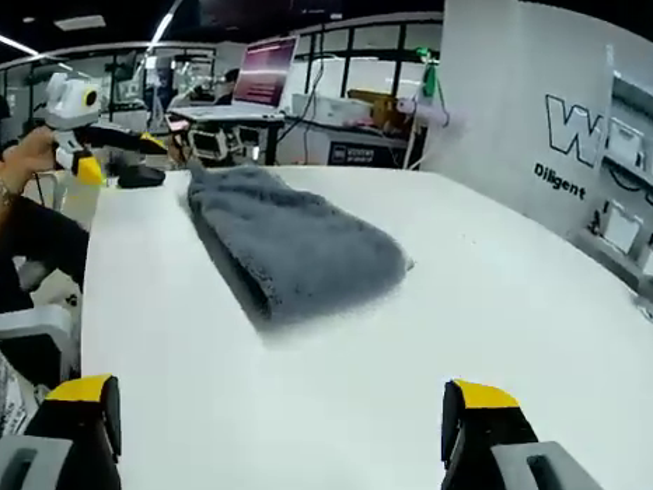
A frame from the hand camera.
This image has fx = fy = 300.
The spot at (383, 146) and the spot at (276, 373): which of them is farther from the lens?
the spot at (383, 146)
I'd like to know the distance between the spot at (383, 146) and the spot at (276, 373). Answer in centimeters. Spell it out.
two hundred fifty-eight centimetres
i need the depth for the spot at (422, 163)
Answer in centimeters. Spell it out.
two hundred sixty-nine centimetres
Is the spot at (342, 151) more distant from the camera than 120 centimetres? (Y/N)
Y
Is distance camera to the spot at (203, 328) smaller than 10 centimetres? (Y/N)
N
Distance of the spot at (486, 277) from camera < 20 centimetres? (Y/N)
N
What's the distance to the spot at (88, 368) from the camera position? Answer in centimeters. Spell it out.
fourteen centimetres
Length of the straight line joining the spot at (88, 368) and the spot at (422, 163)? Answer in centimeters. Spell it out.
two hundred ninety-one centimetres
